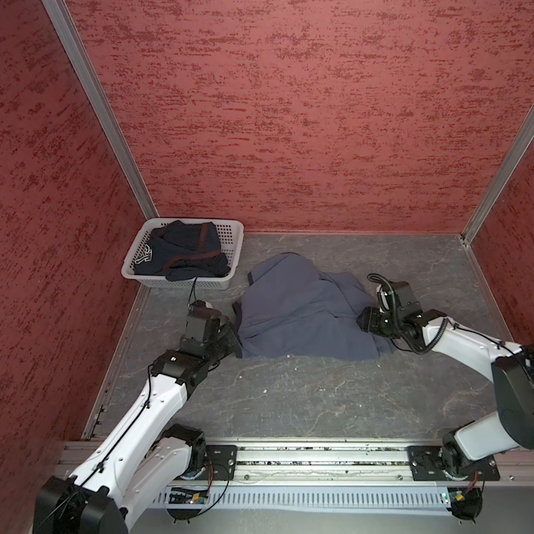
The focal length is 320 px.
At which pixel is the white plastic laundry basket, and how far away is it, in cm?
(230, 232), 115.6 cm
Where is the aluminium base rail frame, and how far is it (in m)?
(370, 464), 0.764 m
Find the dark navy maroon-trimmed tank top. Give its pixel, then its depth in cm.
(178, 251), 107.5 cm
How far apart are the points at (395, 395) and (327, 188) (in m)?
0.68
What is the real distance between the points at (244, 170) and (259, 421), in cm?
74.7
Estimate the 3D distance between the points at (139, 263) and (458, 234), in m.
1.17
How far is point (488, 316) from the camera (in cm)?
102.8
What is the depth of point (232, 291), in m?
1.07
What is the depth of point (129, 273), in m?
1.00
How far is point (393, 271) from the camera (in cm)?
114.0
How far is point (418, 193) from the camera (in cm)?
112.6
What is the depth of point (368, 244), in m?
1.21
